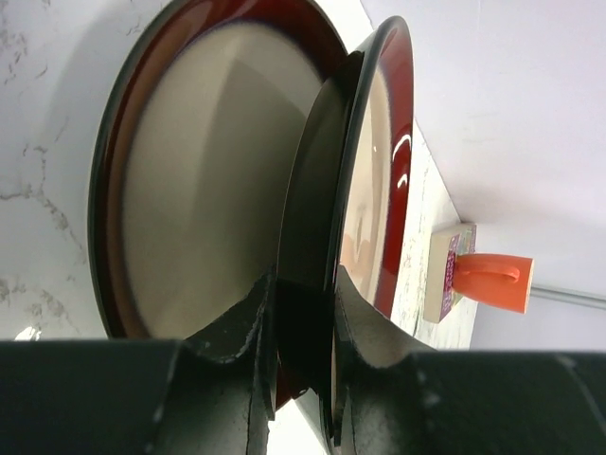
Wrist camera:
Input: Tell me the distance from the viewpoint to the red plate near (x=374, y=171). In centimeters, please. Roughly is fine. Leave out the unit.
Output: 24
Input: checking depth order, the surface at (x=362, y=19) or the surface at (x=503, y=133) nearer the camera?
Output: surface at (x=362, y=19)
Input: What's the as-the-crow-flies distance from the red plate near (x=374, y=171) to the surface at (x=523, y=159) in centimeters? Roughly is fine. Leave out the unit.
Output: 29
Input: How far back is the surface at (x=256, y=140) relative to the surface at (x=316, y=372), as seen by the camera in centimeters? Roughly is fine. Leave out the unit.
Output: 10
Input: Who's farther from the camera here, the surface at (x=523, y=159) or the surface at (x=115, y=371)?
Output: surface at (x=523, y=159)
